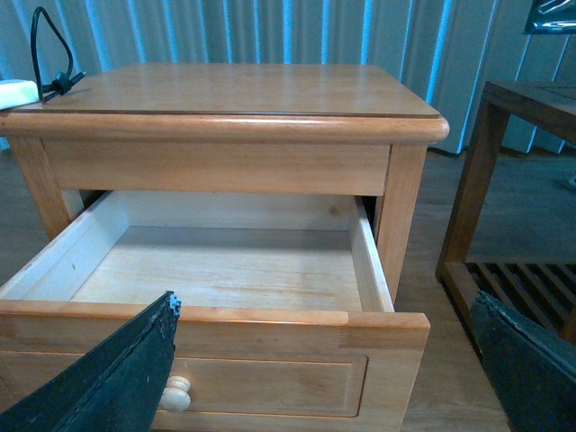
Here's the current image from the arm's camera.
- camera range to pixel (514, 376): 8.4 cm
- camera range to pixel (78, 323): 25.4 cm
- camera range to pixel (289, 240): 51.6 cm
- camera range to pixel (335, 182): 39.4 cm
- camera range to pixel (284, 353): 26.0 cm
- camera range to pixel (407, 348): 25.4 cm
